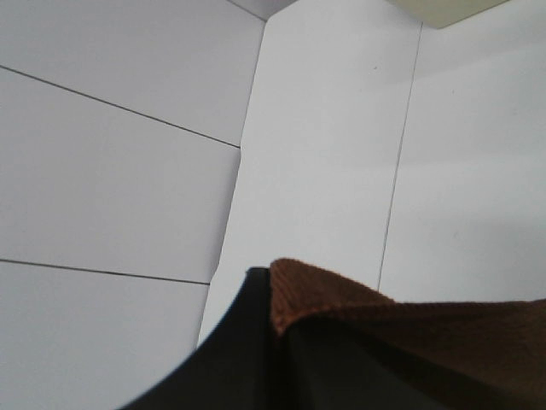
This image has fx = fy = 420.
- The point at (485, 19) or the point at (35, 14): which one is nearer the camera?
= point at (485, 19)
- The point at (113, 366) or the point at (240, 152): which one is nearer the camera?
= point at (113, 366)
- The point at (453, 287) or the point at (190, 100): which one is nearer the camera?
= point at (453, 287)
- Along the viewing direction, how far away is the point at (188, 38) in millimetres? Roughly is fine.
= 1124
- What is the Euclidean distance between the point at (188, 38) and the point at (453, 287) in millimetres? Roughly is fine.
= 884
- I'm wondering how far the point at (35, 14) is from the point at (113, 366). Use millimetres. Roughly is fine.
= 822
